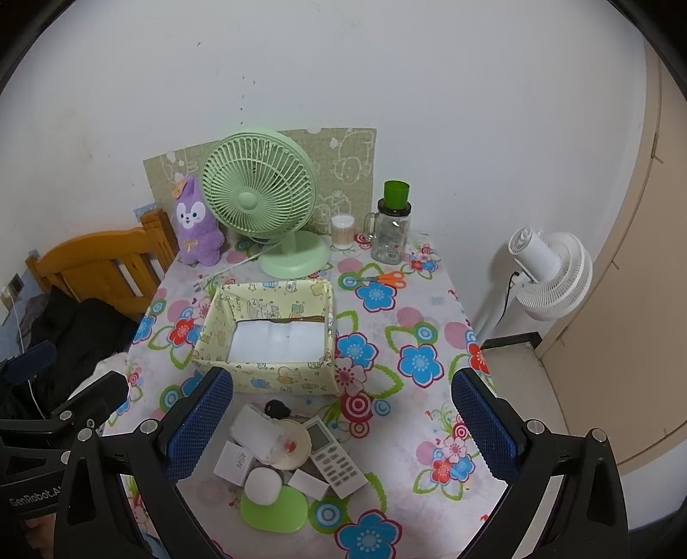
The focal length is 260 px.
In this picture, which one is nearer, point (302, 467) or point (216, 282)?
point (302, 467)

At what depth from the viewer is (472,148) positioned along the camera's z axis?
53.7 cm

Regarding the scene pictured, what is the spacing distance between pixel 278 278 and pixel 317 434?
35.7 cm

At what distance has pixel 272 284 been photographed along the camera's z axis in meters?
0.42

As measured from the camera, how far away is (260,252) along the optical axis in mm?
601

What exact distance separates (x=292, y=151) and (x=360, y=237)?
36.0cm

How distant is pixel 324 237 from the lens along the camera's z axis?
685mm

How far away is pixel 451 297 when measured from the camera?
53.1 centimetres

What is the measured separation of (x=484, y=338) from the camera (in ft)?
2.91

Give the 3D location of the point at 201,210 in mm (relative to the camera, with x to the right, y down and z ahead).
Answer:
(-328, -196, 537)

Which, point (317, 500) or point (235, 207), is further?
point (235, 207)

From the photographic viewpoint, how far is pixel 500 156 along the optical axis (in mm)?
546

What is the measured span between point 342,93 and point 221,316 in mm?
507

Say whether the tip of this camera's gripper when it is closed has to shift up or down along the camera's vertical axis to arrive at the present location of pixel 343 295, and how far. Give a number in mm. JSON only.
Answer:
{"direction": "up", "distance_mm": 34}

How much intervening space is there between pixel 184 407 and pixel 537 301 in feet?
2.67

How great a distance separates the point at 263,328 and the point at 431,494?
389 mm

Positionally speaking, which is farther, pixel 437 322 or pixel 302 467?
pixel 437 322

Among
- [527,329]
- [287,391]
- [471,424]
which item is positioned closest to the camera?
[471,424]

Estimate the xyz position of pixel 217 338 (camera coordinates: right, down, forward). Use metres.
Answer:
(-0.196, 0.069, 0.383)

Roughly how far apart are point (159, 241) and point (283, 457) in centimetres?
64.4

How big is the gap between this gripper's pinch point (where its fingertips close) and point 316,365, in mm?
194

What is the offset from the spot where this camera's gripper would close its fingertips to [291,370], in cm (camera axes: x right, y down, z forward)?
(-6.3, 5.9, 18.7)

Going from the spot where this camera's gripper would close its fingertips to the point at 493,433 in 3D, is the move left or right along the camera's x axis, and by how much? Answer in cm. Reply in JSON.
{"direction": "right", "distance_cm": 4.9}

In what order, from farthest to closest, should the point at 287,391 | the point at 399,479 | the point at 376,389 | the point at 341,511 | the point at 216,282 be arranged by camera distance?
the point at 216,282 > the point at 376,389 > the point at 287,391 > the point at 399,479 > the point at 341,511

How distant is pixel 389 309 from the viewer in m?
0.51

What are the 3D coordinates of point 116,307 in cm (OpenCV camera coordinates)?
(-90.6, 5.2, 77.9)

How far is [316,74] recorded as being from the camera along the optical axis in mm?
410
